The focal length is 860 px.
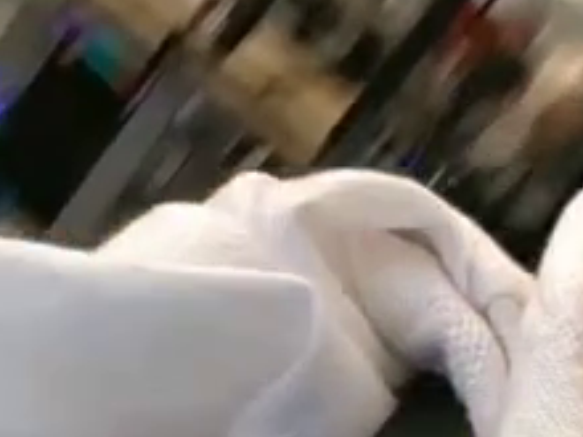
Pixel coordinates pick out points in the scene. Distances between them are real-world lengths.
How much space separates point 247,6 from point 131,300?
2.202 m

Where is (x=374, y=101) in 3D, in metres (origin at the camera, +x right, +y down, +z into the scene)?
(0.229, -0.310, 2.296)

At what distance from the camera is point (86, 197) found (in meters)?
2.376

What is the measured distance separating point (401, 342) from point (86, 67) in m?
2.416

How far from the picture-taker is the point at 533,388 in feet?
0.275

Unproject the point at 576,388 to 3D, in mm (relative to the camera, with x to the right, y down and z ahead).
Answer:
(29, 17, 82)

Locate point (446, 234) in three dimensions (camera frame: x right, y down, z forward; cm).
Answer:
(2.1, 0.2, 11.1)

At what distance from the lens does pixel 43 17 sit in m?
2.483

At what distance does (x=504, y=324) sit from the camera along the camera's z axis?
0.326ft

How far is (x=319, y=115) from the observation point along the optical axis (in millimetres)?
2252

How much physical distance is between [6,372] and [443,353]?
0.056m

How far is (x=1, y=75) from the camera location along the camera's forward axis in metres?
2.558

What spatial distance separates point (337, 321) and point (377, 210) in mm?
18

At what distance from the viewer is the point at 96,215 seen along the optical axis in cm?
237.0

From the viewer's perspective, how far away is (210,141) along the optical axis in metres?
2.478

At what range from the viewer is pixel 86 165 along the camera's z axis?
2426 mm

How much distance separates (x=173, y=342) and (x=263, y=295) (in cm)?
1.3
